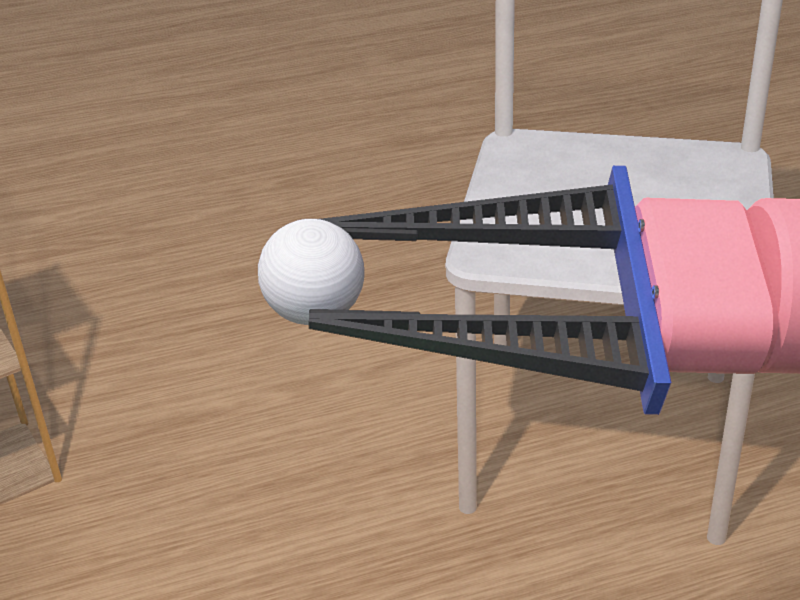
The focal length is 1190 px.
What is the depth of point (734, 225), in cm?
44.8
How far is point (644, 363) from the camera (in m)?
0.417
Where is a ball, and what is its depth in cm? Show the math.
Pixel: (310, 269)
Endpoints: (261, 288), (359, 251)
Size in the image = √((359 − 261)² + (288 − 251)²) = 105 px
Real size ≈ 3.8 cm
Distance = focal length × real size / size in the image = 1190 × 3.8 / 105 = 43.1 cm
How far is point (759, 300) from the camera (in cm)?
42.3
